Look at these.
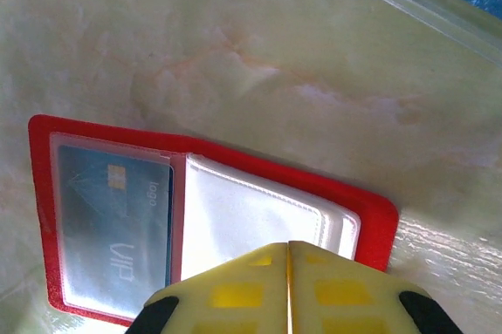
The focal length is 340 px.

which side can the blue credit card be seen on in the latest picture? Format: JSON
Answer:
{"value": "left"}
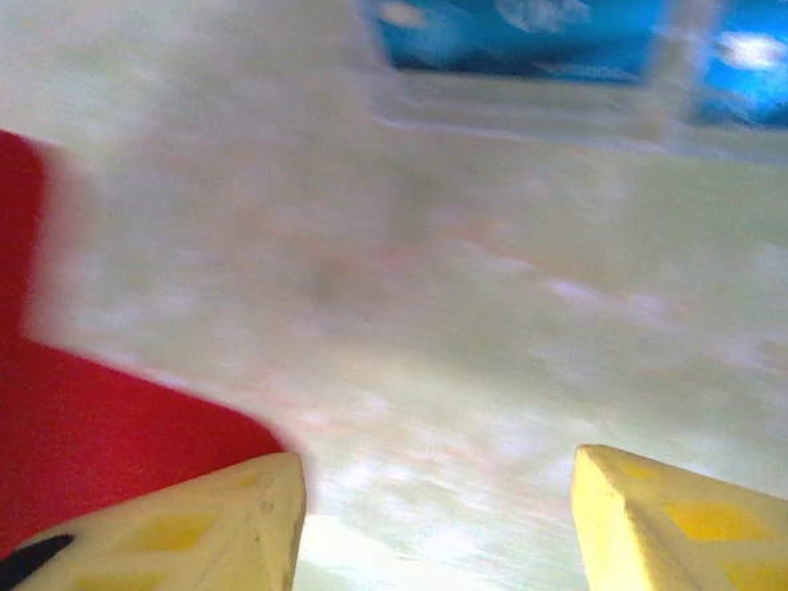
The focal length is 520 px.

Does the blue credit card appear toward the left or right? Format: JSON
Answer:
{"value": "right"}
